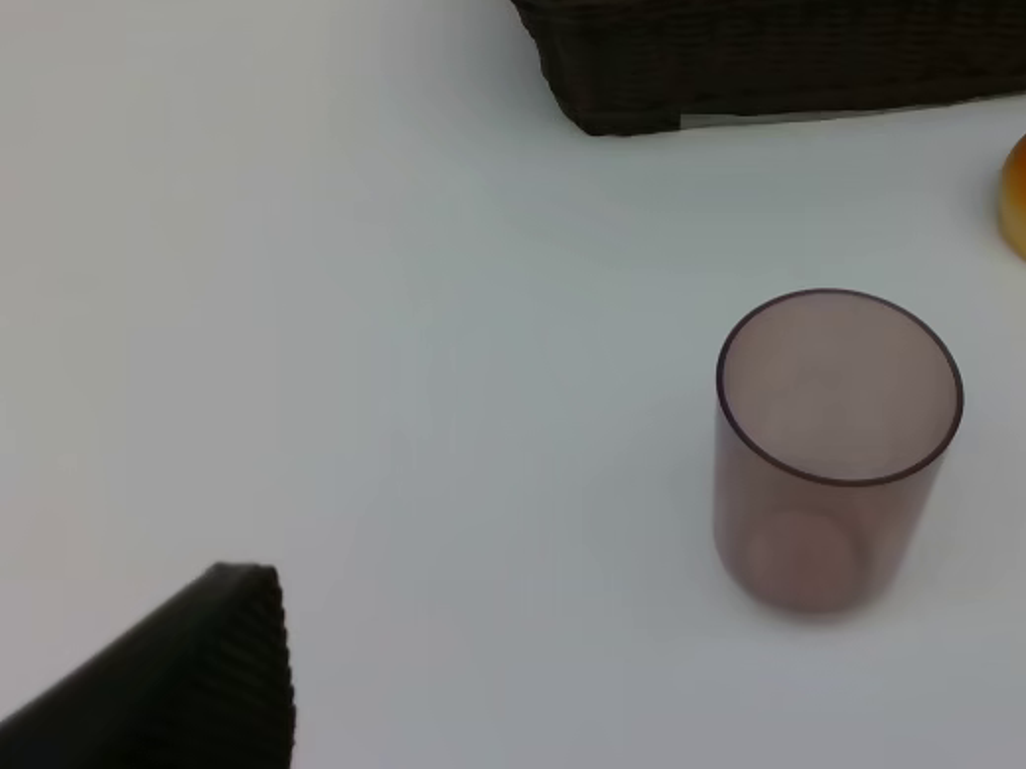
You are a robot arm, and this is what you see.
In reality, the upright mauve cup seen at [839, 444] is 2.5 inches wide.
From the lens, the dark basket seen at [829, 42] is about 19.7 inches away.
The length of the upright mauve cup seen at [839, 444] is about 4.1 inches.
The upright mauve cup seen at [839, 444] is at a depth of 15.5 inches.
